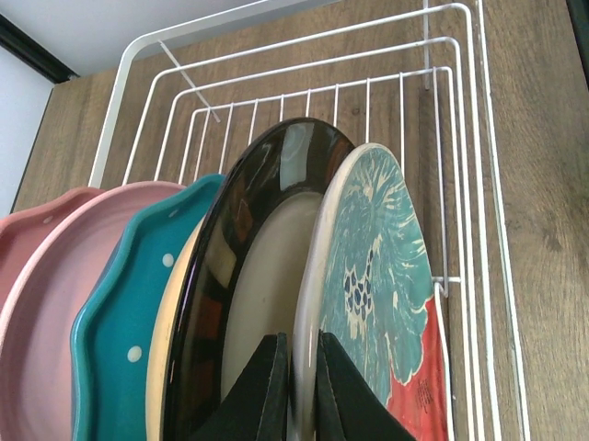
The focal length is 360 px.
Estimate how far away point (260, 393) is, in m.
0.064
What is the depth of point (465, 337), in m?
0.261
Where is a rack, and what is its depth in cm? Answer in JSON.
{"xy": [461, 279], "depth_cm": 26.7}
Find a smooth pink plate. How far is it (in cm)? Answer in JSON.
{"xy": [53, 285], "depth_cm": 18.4}
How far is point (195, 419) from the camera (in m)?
0.099
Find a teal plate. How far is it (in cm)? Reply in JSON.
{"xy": [113, 325], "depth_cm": 15.5}
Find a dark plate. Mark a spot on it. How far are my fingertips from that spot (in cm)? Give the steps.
Where the fingertips would meet: at (300, 354), depth ~ 9.5 cm
Dark plate: at (295, 160), depth ~ 13.6 cm
Forward = object depth - fingertip depth = 13.6 - 9.5 = 4.1 cm
Right of the fingertips ~ -0.1 cm
Down from the fingertips ~ -5.8 cm
Distance = sqrt(forward**2 + right**2 + down**2) = sqrt(4.1**2 + (-0.1)**2 + (-5.8)**2) = 7.1 cm
